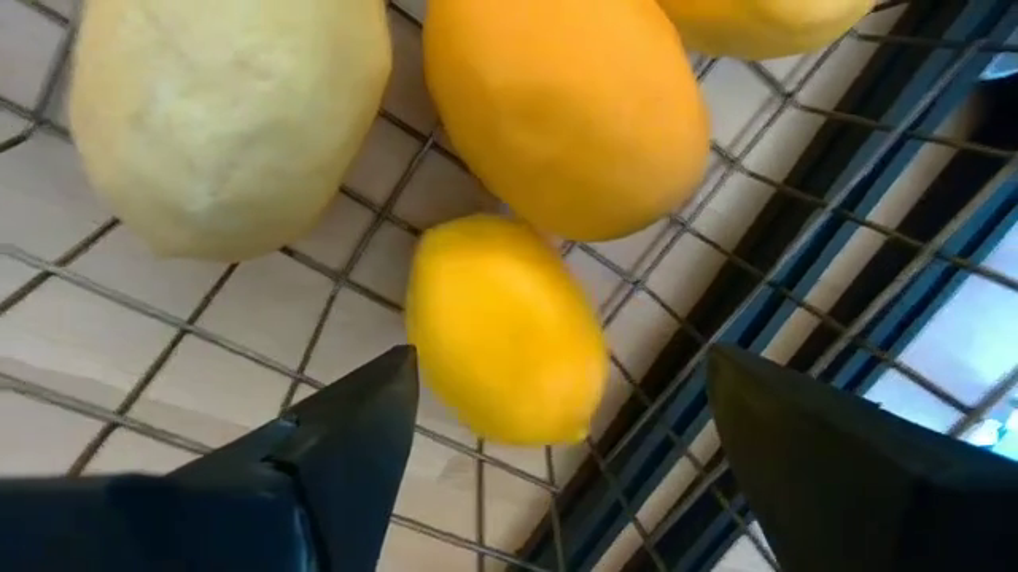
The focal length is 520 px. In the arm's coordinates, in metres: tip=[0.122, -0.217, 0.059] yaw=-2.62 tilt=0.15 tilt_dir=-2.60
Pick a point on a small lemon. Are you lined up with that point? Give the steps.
Small lemon: at (508, 328)
Going straight down, the gripper lands at: (540, 335)
Offset right in the image ≈ -0.007 m
Offset up in the image ≈ 0.002 m
Image right, in the arm's axes = (cos(yaw), sin(yaw)) = (cos(-2.62), sin(-2.62)) = (-0.867, -0.498)
Image up, in the arm's axes = (-sin(yaw), cos(yaw)) = (0.498, -0.867)
Move = offset right × image right + offset up × image up = -0.007 × (-0.867, -0.498) + 0.002 × (0.498, -0.867) = (0.007, 0.002) m
Target = tip + move = (0.122, -0.217) + (0.007, 0.002) = (0.129, -0.215) m
Distance to move = √(0.007² + 0.002²) = 0.007 m
Lined up (within 0.02 m)? 0.007 < 0.02, so yes
